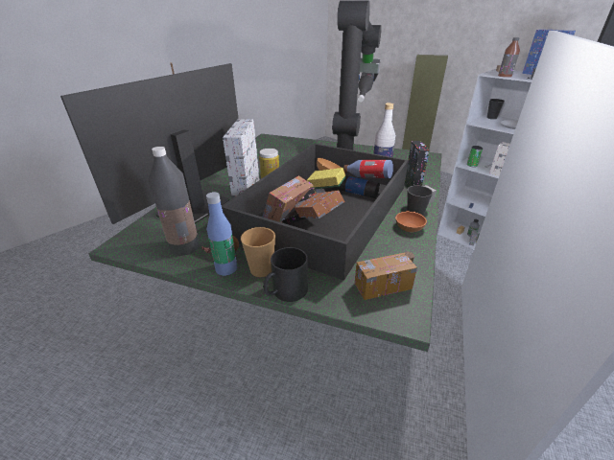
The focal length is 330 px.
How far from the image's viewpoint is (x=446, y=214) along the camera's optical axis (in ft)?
7.923

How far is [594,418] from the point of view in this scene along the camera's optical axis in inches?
54.06

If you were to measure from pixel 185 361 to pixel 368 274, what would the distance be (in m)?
1.209

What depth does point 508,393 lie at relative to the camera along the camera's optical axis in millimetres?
985

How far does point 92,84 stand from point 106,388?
200.9 cm

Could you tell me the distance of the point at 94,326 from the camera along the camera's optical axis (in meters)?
1.789

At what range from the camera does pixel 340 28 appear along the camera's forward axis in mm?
1232

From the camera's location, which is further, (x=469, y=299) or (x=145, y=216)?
(x=469, y=299)

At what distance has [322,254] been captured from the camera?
0.879 metres

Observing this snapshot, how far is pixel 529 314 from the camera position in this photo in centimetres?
95.0

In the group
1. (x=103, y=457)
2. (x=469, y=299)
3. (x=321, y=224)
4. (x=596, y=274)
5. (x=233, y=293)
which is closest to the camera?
(x=596, y=274)

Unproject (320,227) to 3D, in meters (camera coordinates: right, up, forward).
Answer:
(0.046, 0.008, 1.096)

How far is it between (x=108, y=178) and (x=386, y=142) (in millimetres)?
938

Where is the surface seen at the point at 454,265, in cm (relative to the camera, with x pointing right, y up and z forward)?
(95.6, -23.4, 217.2)

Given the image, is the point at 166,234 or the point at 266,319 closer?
the point at 166,234

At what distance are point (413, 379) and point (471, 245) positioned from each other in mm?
1197

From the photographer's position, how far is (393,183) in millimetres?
1132

